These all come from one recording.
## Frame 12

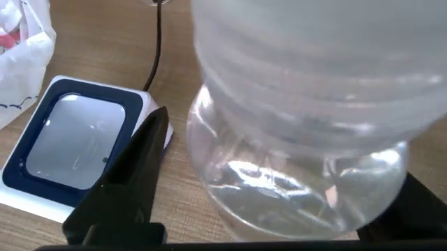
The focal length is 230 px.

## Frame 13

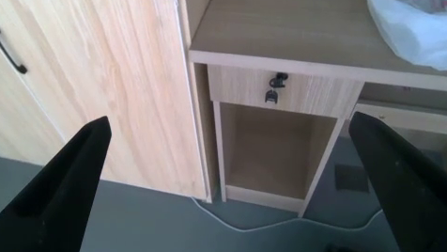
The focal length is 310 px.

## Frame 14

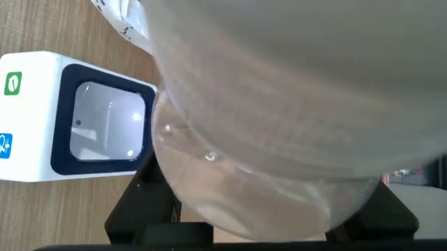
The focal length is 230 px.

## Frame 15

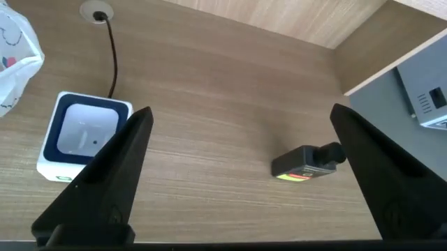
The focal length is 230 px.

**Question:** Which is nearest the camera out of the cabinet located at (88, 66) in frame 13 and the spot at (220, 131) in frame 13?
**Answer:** the cabinet located at (88, 66) in frame 13

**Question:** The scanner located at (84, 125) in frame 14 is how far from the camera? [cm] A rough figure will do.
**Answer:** ~19 cm

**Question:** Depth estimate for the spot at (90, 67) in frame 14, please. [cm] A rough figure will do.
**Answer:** ~19 cm

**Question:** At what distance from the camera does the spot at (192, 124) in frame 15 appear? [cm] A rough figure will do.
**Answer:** ~42 cm

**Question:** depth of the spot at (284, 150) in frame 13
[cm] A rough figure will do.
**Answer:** ~106 cm

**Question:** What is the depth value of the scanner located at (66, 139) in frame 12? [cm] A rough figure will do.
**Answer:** ~17 cm

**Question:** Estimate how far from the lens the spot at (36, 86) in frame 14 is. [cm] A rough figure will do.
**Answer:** ~16 cm

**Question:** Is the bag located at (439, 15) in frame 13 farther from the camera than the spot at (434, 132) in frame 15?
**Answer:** nope

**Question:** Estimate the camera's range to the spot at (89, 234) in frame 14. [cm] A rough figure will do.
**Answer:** ~25 cm

